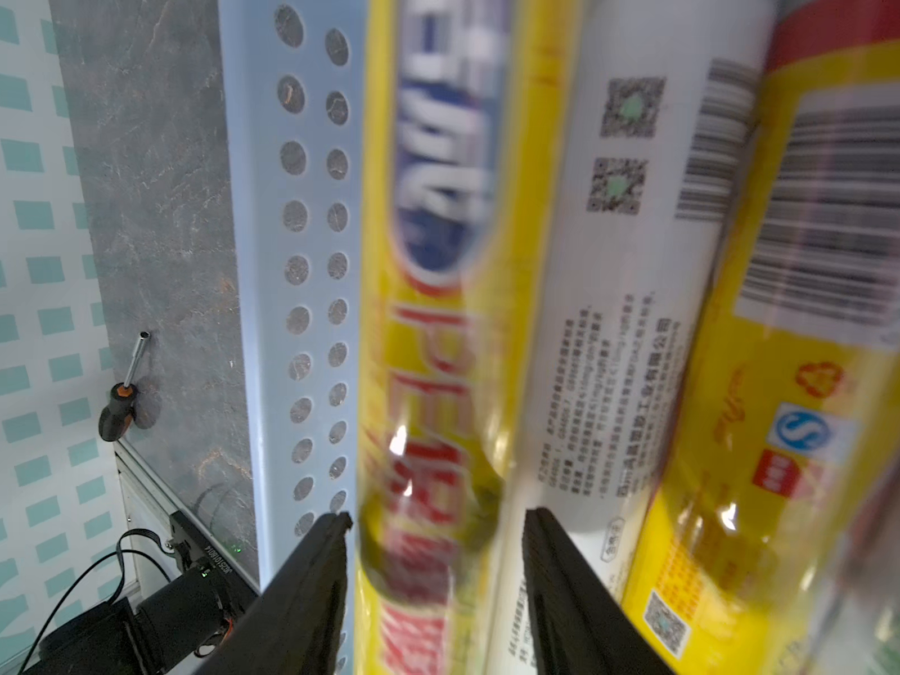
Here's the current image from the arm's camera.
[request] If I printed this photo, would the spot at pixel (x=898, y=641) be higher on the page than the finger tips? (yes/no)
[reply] No.
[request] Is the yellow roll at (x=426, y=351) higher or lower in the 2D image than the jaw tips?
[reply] In the 2D image, the yellow roll at (x=426, y=351) appears higher than the jaw tips.
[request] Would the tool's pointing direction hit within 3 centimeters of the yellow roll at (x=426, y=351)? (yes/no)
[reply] No.
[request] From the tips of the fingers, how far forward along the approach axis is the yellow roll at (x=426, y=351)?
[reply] Something like 0.5 centimeters.
